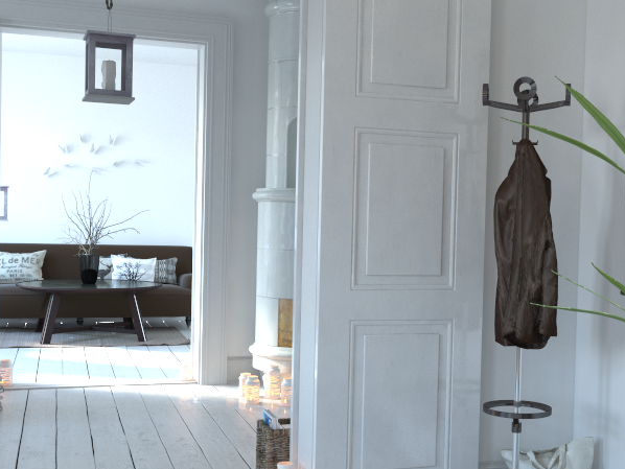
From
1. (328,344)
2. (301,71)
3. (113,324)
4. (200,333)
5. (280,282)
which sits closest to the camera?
(328,344)

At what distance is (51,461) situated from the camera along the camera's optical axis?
14.4 feet

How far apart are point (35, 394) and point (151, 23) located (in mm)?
2514

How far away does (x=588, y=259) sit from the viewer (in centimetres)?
371

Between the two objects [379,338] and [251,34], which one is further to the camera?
[251,34]

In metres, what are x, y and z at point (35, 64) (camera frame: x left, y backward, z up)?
(2.87, -9.95, 1.77)

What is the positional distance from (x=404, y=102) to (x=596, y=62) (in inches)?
33.6

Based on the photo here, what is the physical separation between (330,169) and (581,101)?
1207 mm

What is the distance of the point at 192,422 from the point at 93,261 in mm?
3932

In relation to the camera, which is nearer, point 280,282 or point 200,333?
point 280,282

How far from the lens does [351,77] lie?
3429 millimetres

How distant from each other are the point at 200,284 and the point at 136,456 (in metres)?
2.11

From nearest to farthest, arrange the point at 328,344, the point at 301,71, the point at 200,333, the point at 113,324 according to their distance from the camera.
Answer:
1. the point at 328,344
2. the point at 301,71
3. the point at 200,333
4. the point at 113,324

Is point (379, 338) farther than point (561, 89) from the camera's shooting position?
No

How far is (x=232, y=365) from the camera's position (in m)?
6.48

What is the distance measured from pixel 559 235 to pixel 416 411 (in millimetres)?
948

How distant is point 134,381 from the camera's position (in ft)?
21.0

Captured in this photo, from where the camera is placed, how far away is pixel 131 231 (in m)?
10.2

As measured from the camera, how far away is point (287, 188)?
19.7ft

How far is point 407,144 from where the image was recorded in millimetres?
3498

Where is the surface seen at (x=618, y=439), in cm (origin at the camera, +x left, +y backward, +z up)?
(-118, -348, -79)

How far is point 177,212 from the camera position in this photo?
10.3 m

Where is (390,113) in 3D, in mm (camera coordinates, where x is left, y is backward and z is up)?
(-293, -3470, 454)
